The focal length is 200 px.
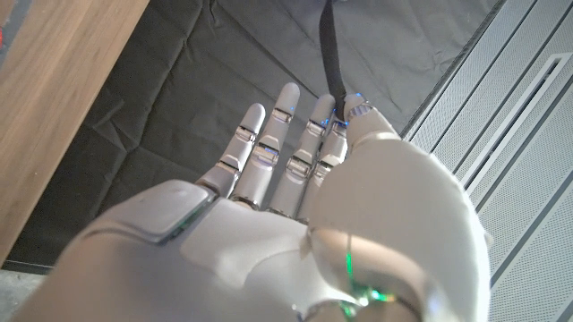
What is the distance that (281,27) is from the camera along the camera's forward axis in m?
0.529

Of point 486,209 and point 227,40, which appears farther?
point 486,209

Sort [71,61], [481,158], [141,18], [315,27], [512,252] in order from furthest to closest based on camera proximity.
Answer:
[481,158] > [512,252] > [315,27] > [141,18] > [71,61]

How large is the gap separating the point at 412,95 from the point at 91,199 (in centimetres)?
102.5

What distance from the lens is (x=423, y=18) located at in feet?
2.100

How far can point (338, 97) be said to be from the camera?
5.35 inches

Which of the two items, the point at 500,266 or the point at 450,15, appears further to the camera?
the point at 500,266

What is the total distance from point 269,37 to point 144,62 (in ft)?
1.002

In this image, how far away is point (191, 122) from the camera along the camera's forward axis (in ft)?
1.728

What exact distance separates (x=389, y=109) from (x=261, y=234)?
2.582ft

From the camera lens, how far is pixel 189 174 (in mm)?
564

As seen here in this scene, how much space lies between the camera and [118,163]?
49.7cm

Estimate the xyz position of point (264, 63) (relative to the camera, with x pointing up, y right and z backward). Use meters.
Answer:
(0.263, -0.069, -0.543)

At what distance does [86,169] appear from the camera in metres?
0.477

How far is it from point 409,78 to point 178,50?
2.381 feet

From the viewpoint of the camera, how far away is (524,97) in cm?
98.3

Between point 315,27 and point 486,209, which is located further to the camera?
point 486,209

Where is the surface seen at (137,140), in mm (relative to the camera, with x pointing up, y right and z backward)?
(63, -381, -497)

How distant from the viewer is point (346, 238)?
0.168 ft

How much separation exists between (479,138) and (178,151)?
1.391m

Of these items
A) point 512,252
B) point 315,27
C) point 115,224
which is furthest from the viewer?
point 512,252

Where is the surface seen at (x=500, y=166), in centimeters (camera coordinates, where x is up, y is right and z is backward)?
(0.6, 101.6, -96.2)

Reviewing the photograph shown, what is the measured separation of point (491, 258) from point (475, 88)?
73.1 centimetres
